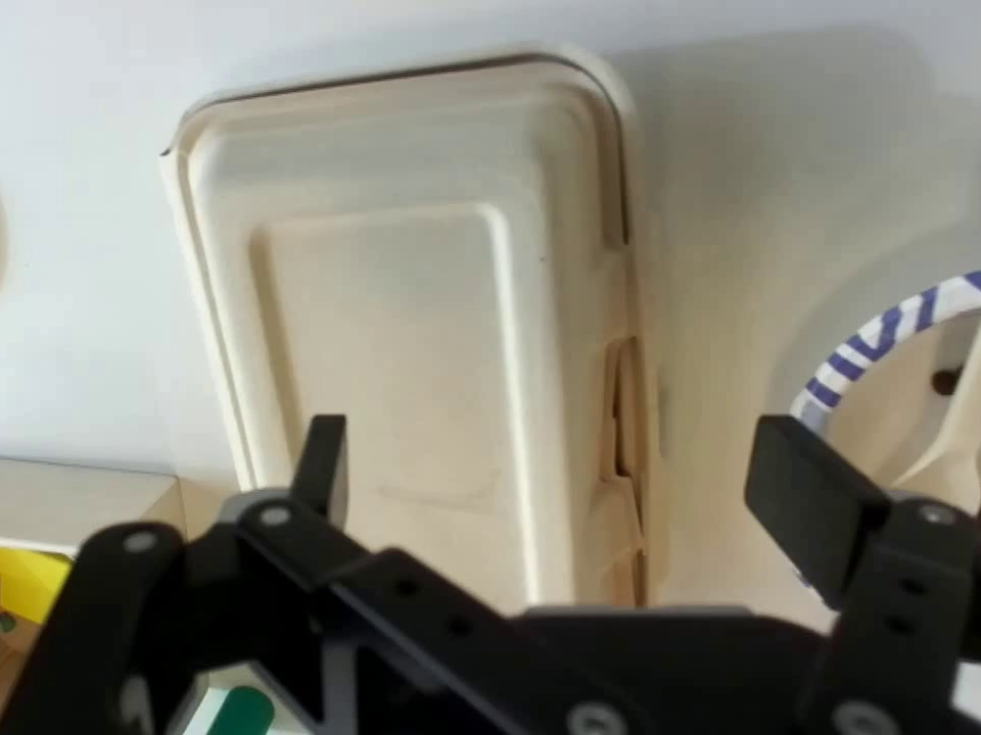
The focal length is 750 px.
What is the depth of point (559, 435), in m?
0.235
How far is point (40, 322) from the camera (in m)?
0.345
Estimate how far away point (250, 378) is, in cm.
24.8
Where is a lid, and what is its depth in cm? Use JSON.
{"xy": [402, 226], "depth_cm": 22.0}
